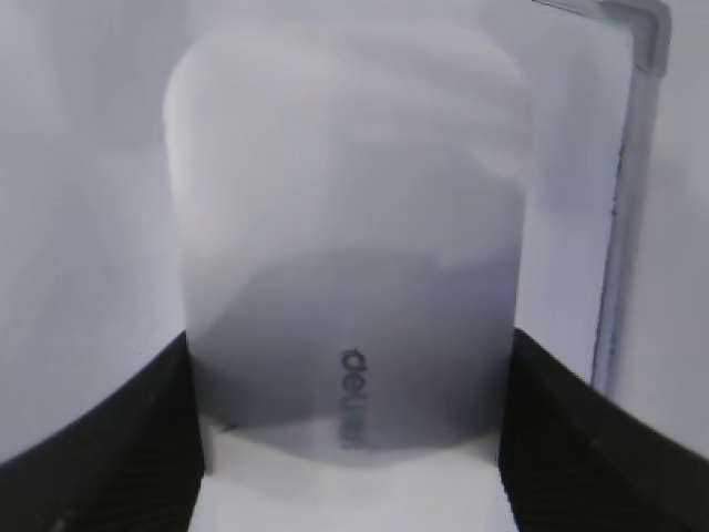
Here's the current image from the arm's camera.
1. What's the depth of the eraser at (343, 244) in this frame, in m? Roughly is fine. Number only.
0.10
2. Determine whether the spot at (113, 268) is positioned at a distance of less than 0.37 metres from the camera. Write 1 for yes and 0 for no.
1
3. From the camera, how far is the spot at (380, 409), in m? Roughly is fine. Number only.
0.11
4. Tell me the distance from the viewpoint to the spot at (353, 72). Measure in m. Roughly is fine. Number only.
0.09
